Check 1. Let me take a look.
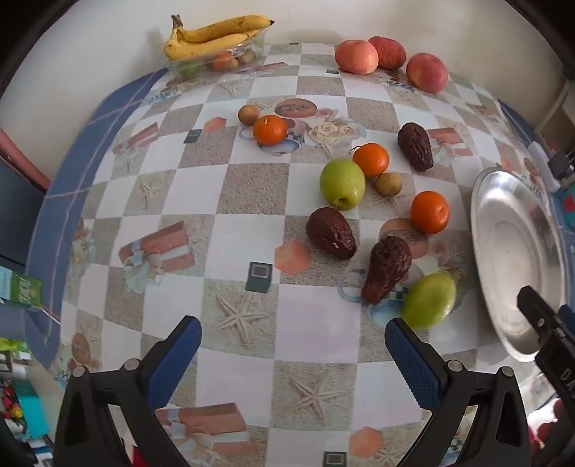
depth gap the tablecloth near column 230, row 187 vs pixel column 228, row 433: 7.3 centimeters
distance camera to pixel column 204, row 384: 15.7 centimeters
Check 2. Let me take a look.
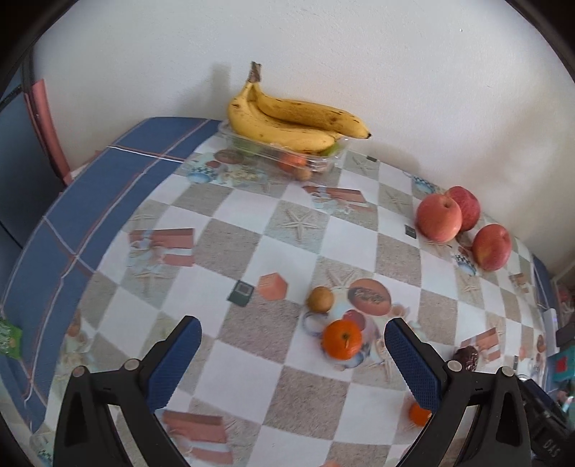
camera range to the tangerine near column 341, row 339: 17.7 centimeters
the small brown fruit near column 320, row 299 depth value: 19.9 centimeters
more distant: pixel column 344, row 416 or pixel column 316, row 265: pixel column 316, row 265
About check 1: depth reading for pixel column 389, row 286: 15.4 centimeters
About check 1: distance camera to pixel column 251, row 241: 19.4 centimeters
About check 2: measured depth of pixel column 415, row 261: 25.9 centimeters
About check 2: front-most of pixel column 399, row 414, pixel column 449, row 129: pixel column 399, row 414
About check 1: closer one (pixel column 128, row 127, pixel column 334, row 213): pixel column 334, row 213
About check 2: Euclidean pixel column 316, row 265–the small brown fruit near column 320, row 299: 5.3 centimeters
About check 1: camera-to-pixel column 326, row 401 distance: 14.9 centimeters
